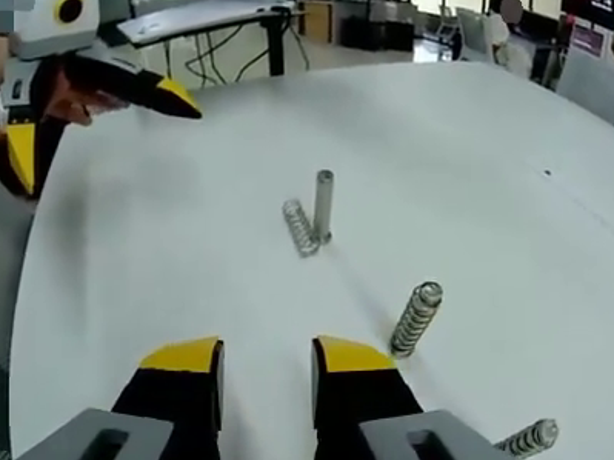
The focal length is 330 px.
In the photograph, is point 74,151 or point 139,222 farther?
point 74,151

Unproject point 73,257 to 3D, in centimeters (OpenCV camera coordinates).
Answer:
(-19.0, 2.8, 21.8)

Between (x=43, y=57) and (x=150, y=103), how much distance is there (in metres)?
0.103

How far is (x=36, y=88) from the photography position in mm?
154

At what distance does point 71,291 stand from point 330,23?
17.169 ft

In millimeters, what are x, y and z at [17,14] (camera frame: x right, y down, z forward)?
(-199, -150, 121)

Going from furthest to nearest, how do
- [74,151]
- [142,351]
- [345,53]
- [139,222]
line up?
[345,53] → [74,151] → [139,222] → [142,351]

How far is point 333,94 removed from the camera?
1.695ft

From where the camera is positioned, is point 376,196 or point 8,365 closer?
point 8,365

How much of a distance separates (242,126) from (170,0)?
18.126 ft

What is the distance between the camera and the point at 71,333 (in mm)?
168

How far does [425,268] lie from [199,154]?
0.268m

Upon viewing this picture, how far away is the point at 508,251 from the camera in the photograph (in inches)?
9.53

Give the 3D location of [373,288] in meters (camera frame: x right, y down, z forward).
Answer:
(0.045, 0.040, 0.216)

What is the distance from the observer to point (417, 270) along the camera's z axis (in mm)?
229

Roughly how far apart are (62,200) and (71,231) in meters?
0.066

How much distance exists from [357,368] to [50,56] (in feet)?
0.911

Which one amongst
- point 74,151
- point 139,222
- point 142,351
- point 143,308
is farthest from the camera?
point 74,151

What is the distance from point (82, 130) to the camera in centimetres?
42.2

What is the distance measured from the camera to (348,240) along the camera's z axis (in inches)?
9.87

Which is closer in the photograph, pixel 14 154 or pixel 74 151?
pixel 14 154

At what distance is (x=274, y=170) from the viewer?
326 mm

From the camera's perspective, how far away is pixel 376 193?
0.300 meters
